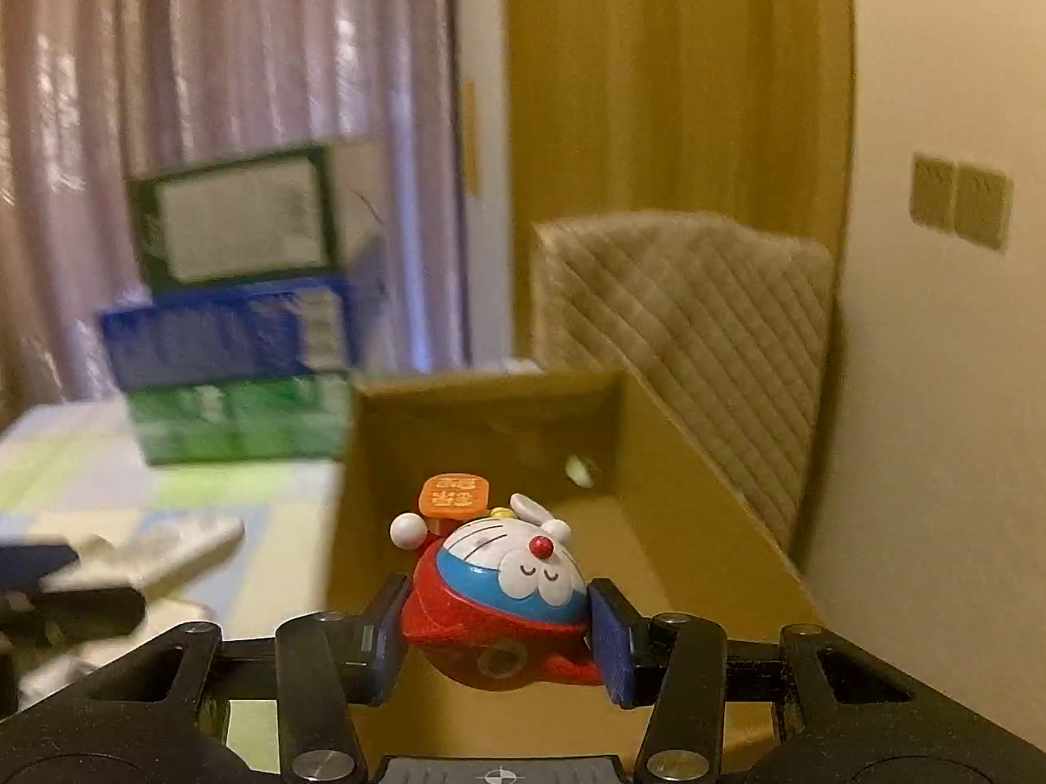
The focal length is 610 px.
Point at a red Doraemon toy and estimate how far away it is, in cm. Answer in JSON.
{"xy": [494, 611], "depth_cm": 11.9}
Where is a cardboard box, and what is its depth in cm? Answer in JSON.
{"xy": [301, 209], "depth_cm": 47.9}
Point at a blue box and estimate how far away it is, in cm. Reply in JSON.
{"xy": [292, 326], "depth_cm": 52.9}
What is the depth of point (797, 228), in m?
0.74
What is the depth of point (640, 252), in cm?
69.4
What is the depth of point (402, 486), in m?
0.49
